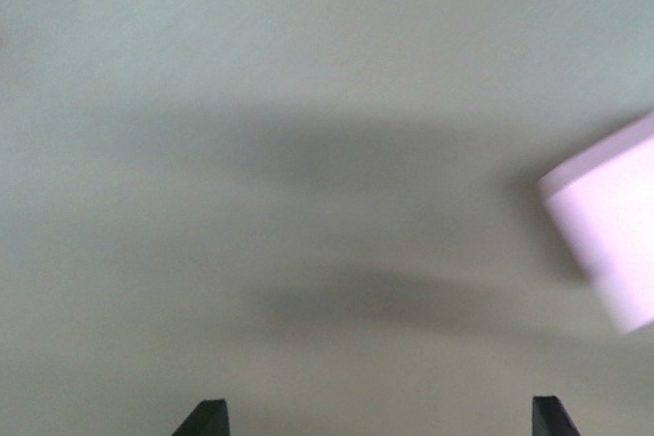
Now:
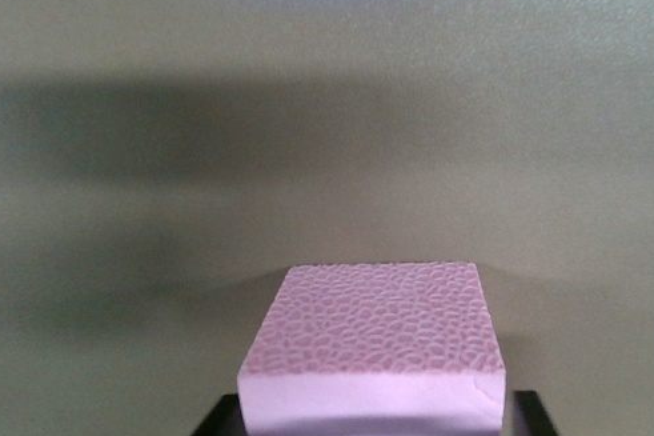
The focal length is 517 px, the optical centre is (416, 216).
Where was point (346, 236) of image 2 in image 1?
[109, 342]
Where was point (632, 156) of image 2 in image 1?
[245, 335]
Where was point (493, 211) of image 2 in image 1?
[178, 346]
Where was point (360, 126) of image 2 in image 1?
[118, 291]
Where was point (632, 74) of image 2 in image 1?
[242, 294]
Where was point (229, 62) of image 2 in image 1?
[64, 249]
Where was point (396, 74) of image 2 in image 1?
[134, 271]
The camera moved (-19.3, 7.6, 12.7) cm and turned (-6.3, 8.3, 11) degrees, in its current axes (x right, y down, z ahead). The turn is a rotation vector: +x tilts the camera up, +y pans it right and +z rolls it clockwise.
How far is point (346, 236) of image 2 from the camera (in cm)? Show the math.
In image 1: (109, 342)
Lens distortion: small
With the camera's turn undone = (109, 342) rotated by (6.3, -8.3, -11) degrees = (36, 360)
Disparity in x = 36 - 346 = -310 px
Pixels from centre = 36 - 416 = -380 px
Depth = (focal length * move right - pixels from centre * move ahead) / disparity = (517 * (-19.3) - (-380) * 12.7) / (-310) = (-9978.1 - (-4826)) / (-310) = -5152.1 / (-310) = 16.6 cm
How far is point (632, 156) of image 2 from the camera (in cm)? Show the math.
In image 1: (245, 335)
Lens distortion: small
With the camera's turn undone = (245, 335) rotated by (6.3, -8.3, -11) degrees = (185, 320)
Disparity in x = 185 - 632 = -447 px
Pixels from centre = 185 - 416 = -231 px
Depth = (focal length * move right - pixels from centre * move ahead) / disparity = (517 * (-19.3) - (-231) * 12.7) / (-447) = (-9978.1 - (-2933.7)) / (-447) = -7044.4 / (-447) = 15.8 cm
